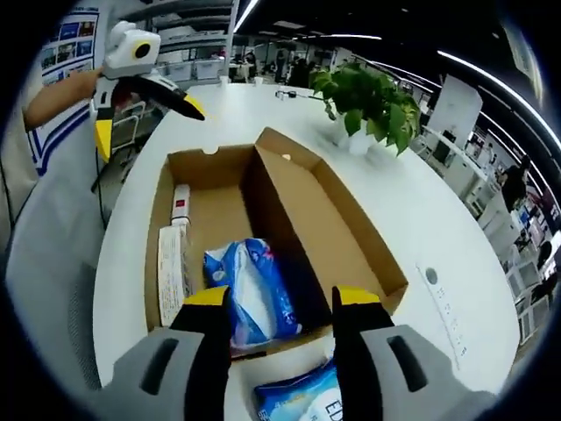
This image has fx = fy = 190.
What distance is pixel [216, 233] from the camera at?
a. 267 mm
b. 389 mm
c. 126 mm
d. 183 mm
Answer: a
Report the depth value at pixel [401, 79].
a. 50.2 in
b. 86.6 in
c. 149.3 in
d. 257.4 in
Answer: c
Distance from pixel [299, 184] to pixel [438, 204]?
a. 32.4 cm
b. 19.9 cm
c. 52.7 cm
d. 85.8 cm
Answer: c
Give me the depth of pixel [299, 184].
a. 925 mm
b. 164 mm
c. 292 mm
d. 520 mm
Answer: c
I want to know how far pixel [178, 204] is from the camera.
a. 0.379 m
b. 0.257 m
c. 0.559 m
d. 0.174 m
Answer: b
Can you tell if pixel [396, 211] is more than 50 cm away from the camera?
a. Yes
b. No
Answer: b
